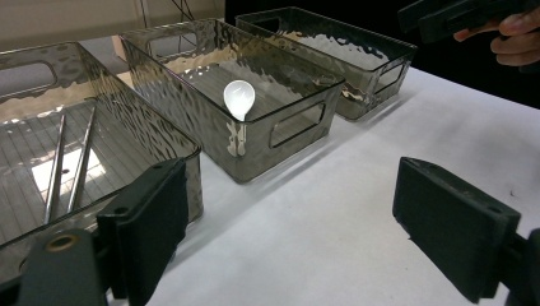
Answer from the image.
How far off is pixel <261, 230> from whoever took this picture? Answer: 9.5 in
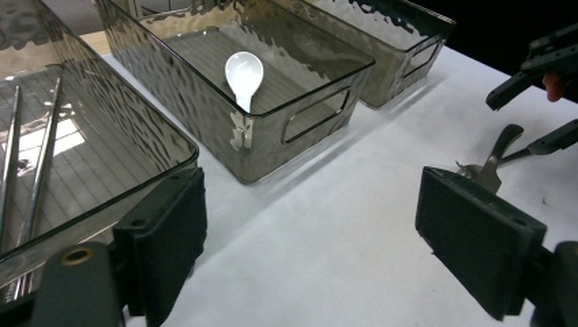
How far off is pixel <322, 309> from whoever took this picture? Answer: 7.6 in
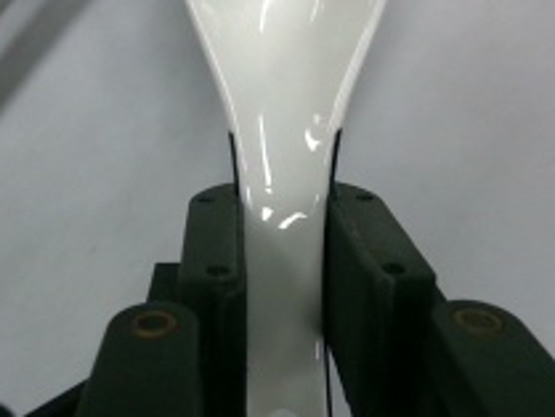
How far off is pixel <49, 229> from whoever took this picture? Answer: 4.7 in
